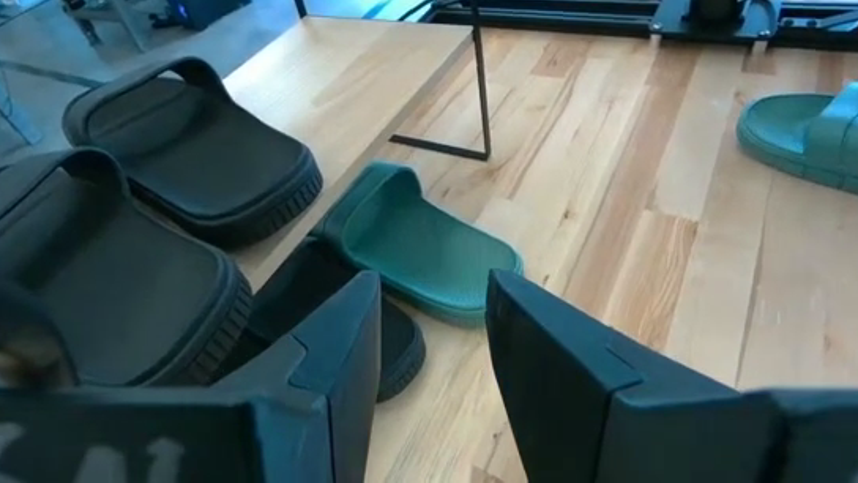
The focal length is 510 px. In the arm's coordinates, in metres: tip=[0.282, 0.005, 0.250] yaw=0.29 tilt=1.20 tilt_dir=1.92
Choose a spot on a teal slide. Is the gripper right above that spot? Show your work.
Teal slide: pixel (418, 237)
Spot straight below the gripper: below the image
Offset right in the image ~ -0.023 m
Offset up in the image ~ 0.249 m
Image right, in the arm's axes = (cos(yaw), sin(yaw)) = (cos(0.29), sin(0.29)) = (0.958, 0.286)
Image up, in the arm's axes = (-sin(yaw), cos(yaw)) = (-0.286, 0.958)
Move = offset right * image right + offset up * image up = -0.023 * (0.958, 0.286) + 0.249 * (-0.286, 0.958) = (-0.093, 0.232) m
New position = tip + move = (0.282, 0.005) + (-0.093, 0.232) = (0.189, 0.237) m
Distance to move = sqrt((-0.093)**2 + 0.232**2) = 0.250 m
Lined up (within 0.02 m)? 0.250 >= 0.02, so no
